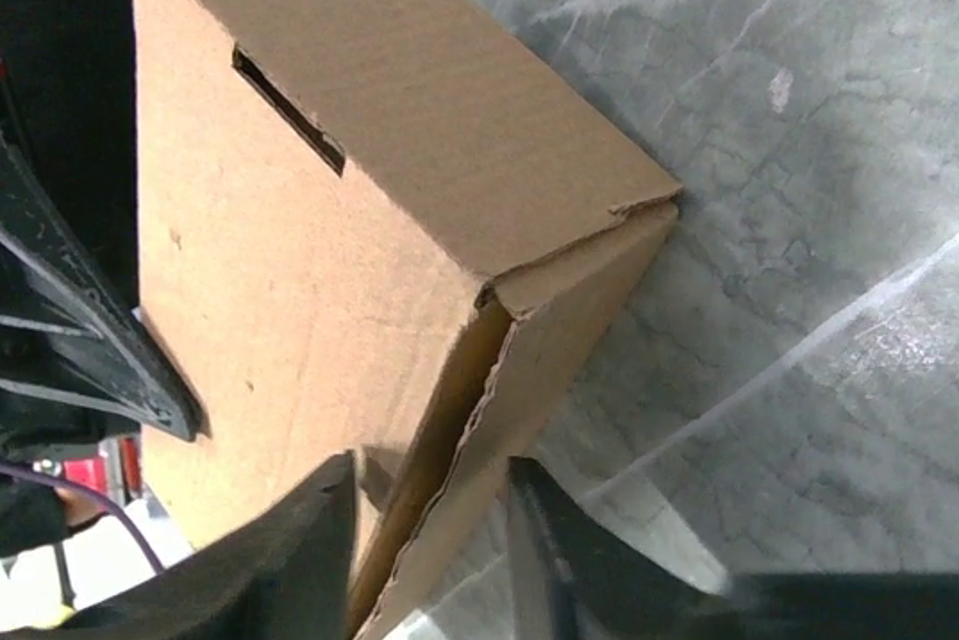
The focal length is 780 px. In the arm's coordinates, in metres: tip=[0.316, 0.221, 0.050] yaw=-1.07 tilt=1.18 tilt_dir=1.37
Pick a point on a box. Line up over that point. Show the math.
Box: at (404, 213)
Where the gripper would land: (434, 472)
Error right in the picture ≈ 0.020 m, ignoring height (the point only appears left of the landing spot because of the viewpoint)
Error up in the picture ≈ 0.049 m
Picture right, in the arm's axes = (cos(yaw), sin(yaw)) = (cos(-1.07), sin(-1.07)) = (0.480, -0.877)
Picture up, in the arm's axes = (-sin(yaw), cos(yaw)) = (0.877, 0.480)
Move = error right × picture right + error up × picture up = 0.020 × (0.480, -0.877) + 0.049 × (0.877, 0.480) = (0.053, 0.006) m
Goal = tip + move = (0.316, 0.221) + (0.053, 0.006) = (0.369, 0.227) m
Length of the move = √(0.053² + 0.006²) = 0.053 m
Lined up before the move (within 0.02 m)? 0.053 ≥ 0.02, so no
